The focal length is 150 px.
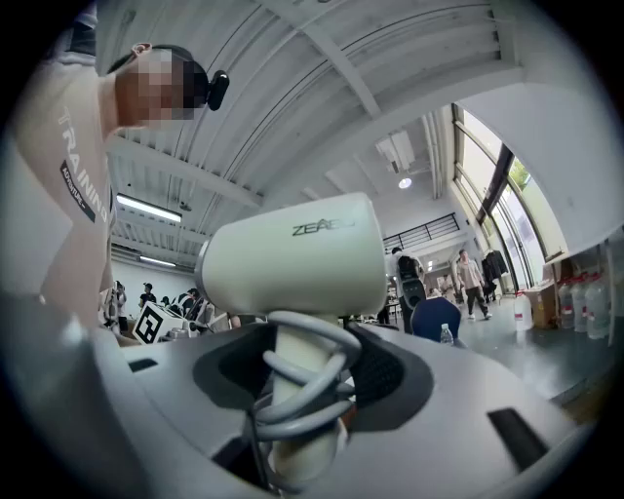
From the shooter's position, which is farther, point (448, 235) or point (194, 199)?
point (448, 235)

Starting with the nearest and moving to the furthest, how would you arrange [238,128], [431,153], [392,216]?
[238,128] < [431,153] < [392,216]

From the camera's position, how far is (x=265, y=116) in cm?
112.7

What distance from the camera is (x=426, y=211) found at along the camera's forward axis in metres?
5.327

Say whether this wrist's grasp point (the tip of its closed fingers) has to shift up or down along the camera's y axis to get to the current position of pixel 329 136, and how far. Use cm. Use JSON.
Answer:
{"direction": "up", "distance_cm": 134.5}

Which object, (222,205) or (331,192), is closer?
(222,205)

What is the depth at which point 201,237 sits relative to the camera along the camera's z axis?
3.012 m

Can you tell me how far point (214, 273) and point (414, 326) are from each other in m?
1.544

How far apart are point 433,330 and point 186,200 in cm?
369.7

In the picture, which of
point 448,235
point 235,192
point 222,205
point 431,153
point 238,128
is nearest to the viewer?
point 238,128

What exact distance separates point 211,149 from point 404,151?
5.290 meters

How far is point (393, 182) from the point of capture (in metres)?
5.781

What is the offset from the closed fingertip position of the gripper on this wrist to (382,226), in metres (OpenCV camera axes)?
(3.273, -1.203, 6.501)

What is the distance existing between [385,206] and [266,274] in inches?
303.39

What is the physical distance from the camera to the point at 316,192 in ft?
21.294

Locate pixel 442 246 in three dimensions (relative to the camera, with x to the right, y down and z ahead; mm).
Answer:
(4956, -179, 4656)

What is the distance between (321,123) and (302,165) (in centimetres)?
52.7

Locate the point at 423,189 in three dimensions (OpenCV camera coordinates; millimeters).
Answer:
(4910, -2748, 5445)

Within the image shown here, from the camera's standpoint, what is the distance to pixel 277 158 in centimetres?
163.6

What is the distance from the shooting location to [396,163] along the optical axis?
404.8 cm

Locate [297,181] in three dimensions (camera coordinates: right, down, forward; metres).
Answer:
(-0.202, -0.857, 1.723)

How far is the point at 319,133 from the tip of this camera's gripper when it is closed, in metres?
1.867

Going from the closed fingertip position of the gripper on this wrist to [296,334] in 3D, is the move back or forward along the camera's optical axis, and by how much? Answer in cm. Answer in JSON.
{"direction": "back", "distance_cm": 2.8}

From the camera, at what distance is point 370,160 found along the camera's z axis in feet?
15.826

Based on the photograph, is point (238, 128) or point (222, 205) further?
point (222, 205)

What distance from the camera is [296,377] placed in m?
0.063

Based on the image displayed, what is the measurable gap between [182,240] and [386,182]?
7734mm
